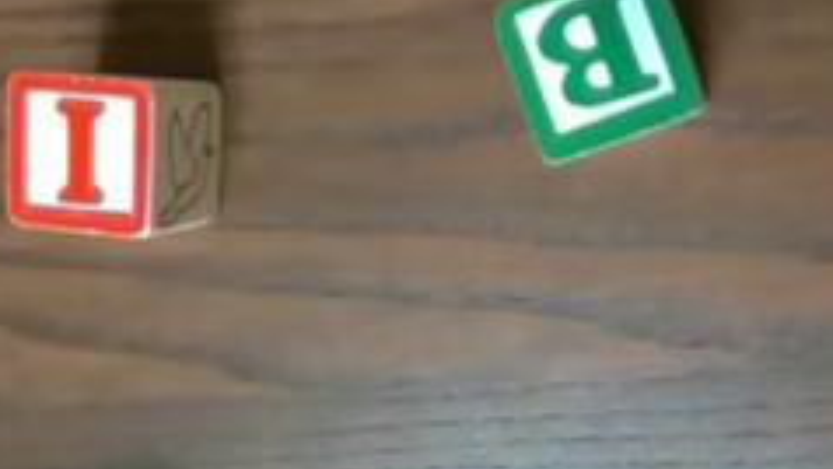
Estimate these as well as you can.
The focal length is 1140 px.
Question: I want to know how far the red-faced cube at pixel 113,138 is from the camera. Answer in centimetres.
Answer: Approximately 21.5 centimetres.

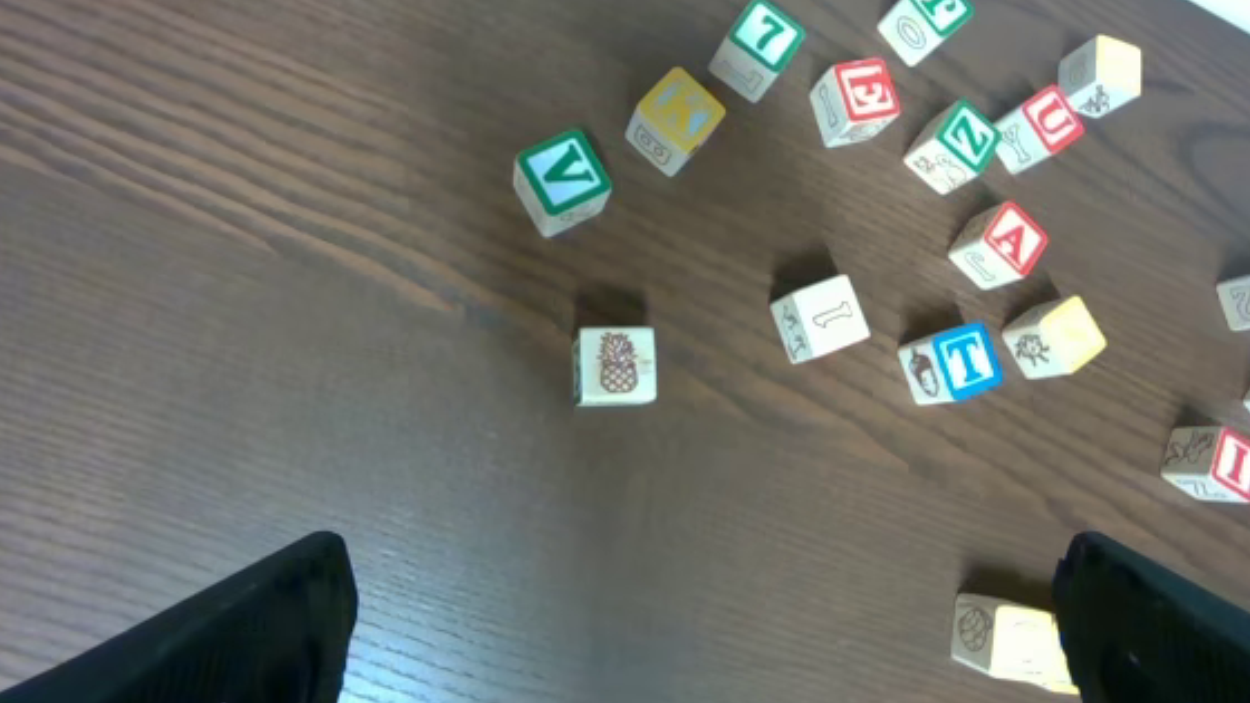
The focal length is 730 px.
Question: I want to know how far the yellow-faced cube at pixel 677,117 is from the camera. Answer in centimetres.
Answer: Approximately 31.7 centimetres.

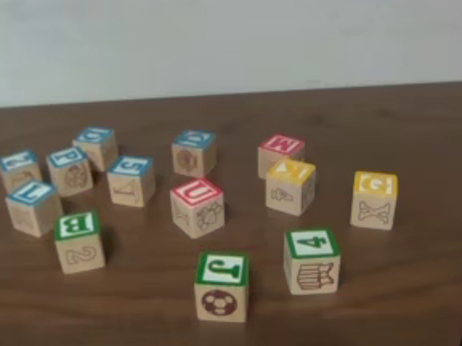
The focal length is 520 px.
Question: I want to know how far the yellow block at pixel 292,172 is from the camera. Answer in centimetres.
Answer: Approximately 40.5 centimetres.

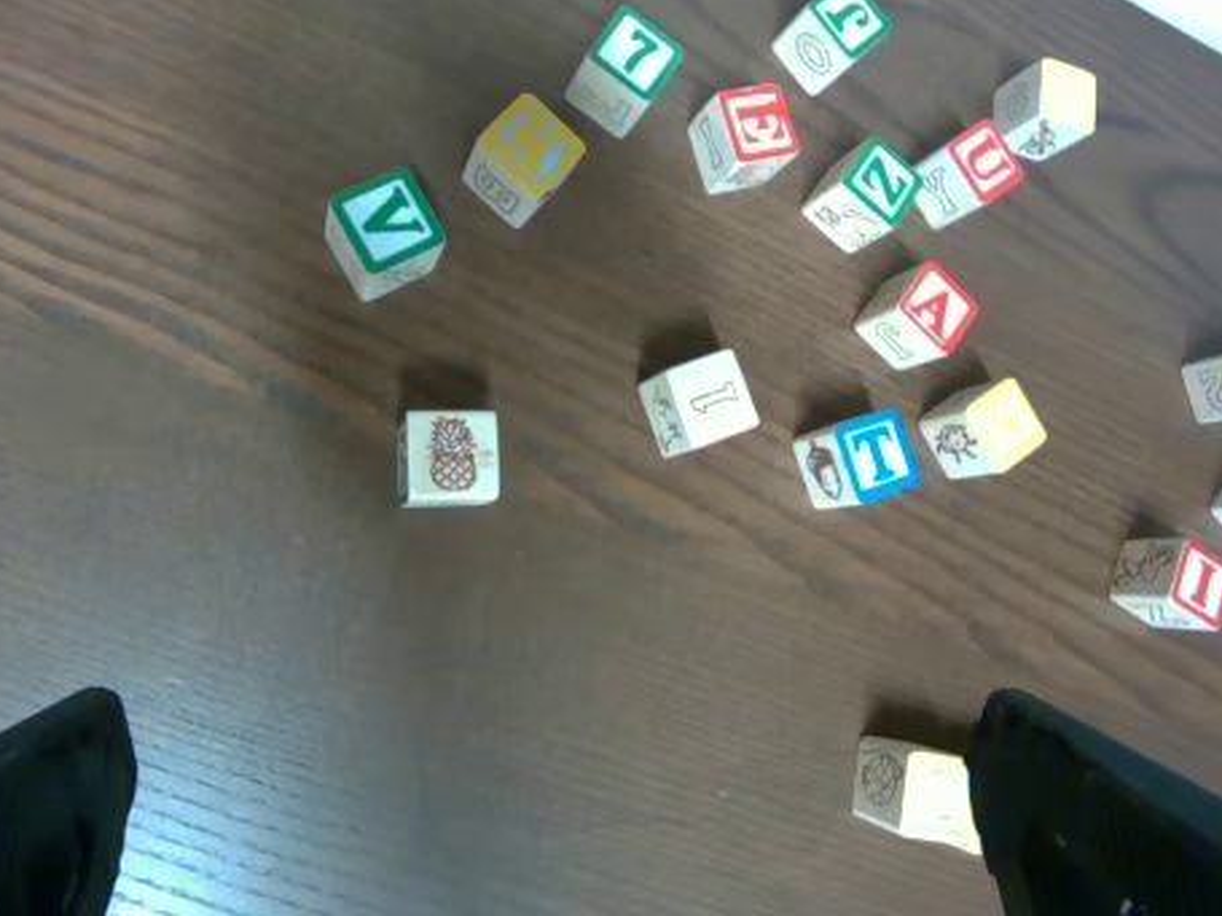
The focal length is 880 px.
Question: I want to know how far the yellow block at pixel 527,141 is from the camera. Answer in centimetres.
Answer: Approximately 31.1 centimetres.

